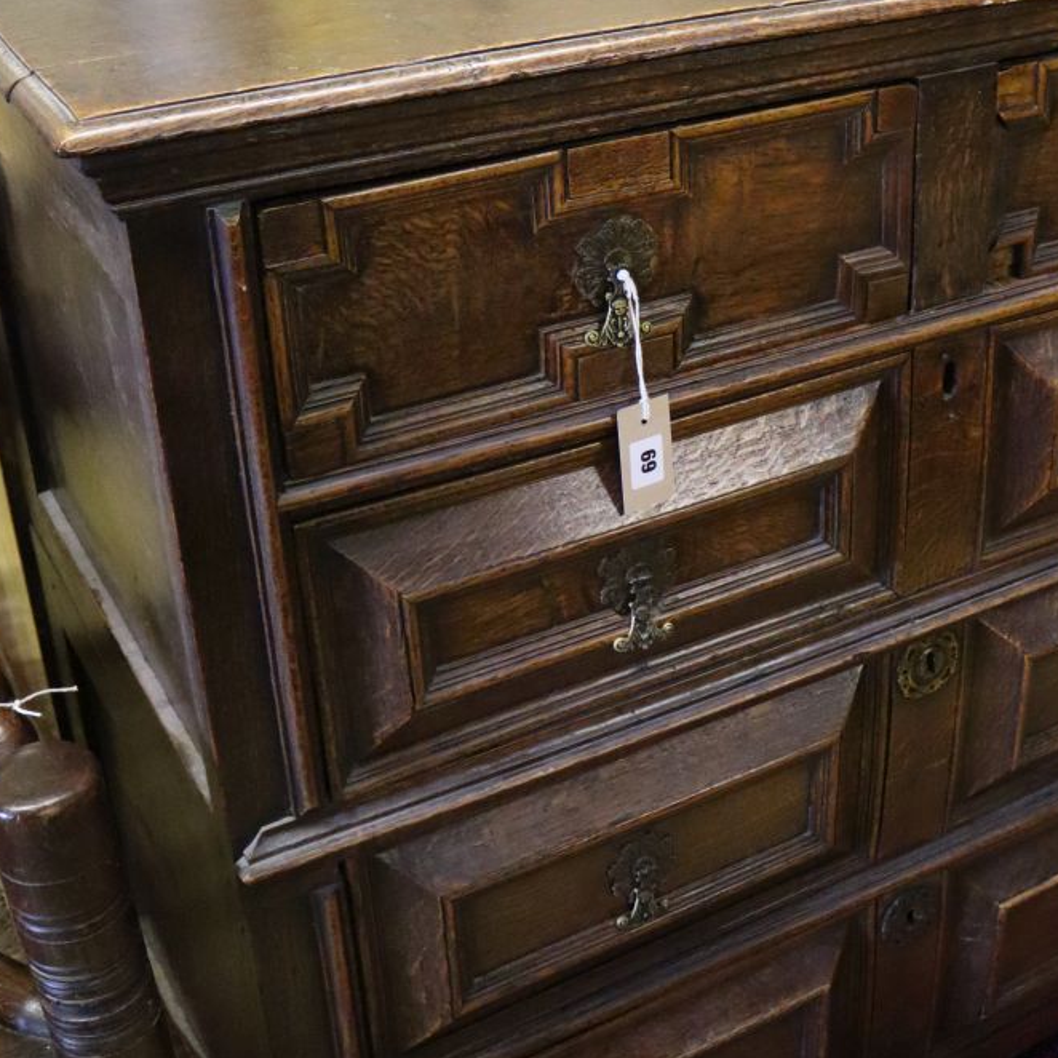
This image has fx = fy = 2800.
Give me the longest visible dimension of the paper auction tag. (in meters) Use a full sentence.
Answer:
The longest measurement of the paper auction tag is around 0.07 m.
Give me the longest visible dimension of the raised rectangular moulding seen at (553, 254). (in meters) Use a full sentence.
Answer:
The longest measurement of the raised rectangular moulding seen at (553, 254) is around 0.36 m.
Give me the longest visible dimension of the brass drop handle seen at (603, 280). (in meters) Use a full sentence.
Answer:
The longest measurement of the brass drop handle seen at (603, 280) is around 0.07 m.
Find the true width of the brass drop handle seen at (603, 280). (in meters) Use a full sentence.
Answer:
The brass drop handle seen at (603, 280) measures 0.04 m across.
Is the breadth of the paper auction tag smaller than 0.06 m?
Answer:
Yes.
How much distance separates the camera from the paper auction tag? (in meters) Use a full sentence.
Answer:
From the viewpoint of this photo, the paper auction tag is 1.59 m away.
